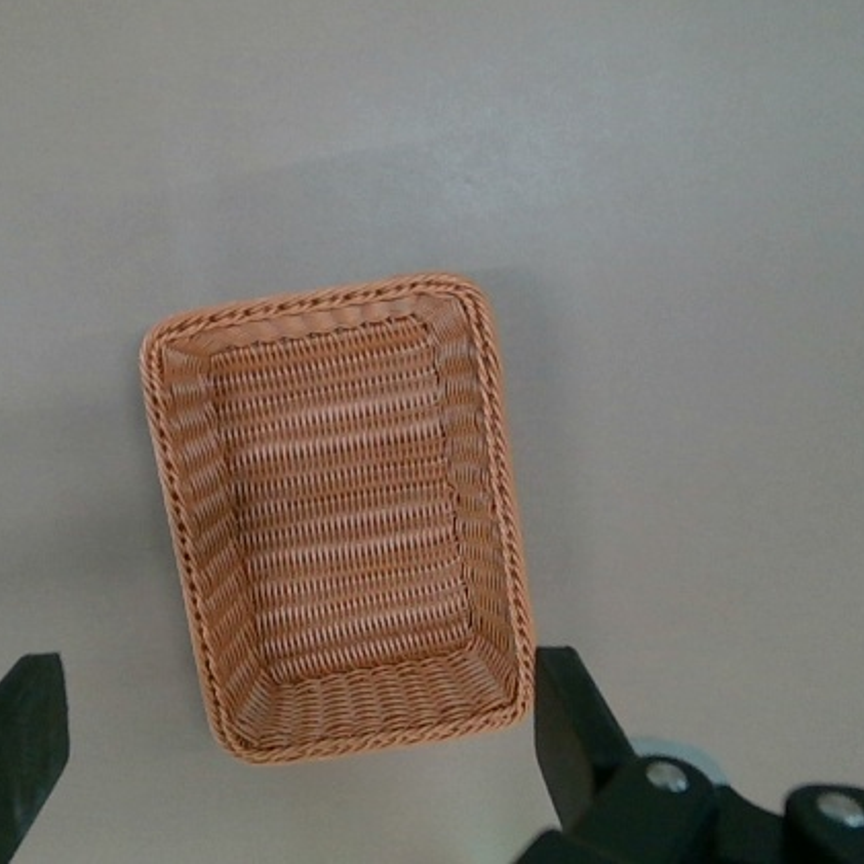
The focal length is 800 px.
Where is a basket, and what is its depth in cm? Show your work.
Location: (329, 423)
Edge pixels: (309, 294), (380, 748)
Apparent size = √((380 - 309)² + (748 - 294)²) = 460 px
Physical size ≈ 33.6 cm
Distance from the camera = focal length × physical size / apparent size = 800 × 33.6 / 460 = 58.4 cm
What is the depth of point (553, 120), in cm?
57.4
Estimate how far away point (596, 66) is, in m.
0.569
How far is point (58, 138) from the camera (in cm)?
57.8
